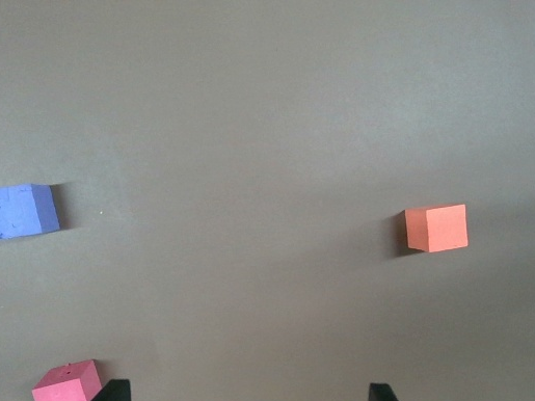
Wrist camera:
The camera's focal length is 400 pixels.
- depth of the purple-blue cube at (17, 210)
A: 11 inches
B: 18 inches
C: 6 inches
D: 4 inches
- B
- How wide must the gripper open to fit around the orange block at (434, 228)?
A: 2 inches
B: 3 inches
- B
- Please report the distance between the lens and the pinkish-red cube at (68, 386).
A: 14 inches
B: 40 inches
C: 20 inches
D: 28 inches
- C
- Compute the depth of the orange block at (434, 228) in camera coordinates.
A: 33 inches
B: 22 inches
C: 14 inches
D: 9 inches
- B
